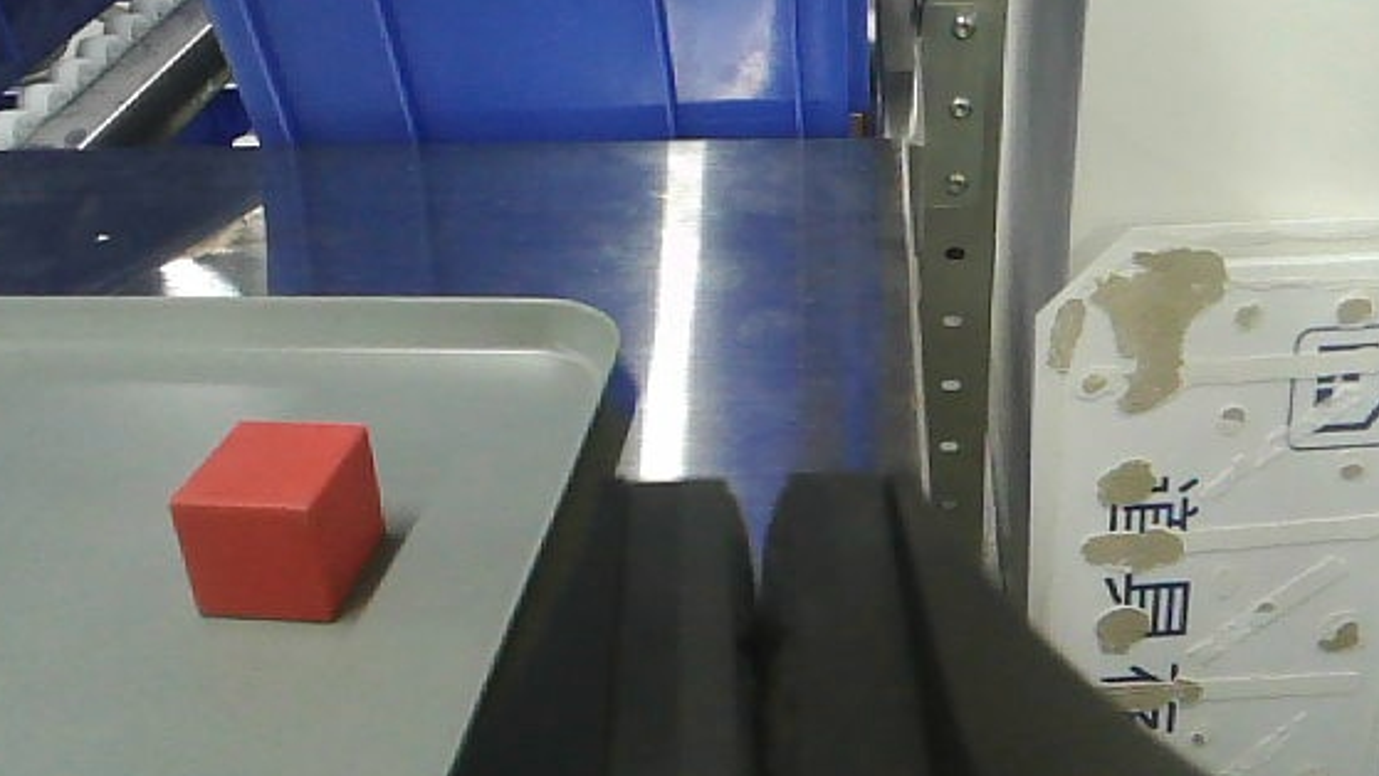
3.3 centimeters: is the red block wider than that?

yes

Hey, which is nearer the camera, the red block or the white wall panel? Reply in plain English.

The red block.

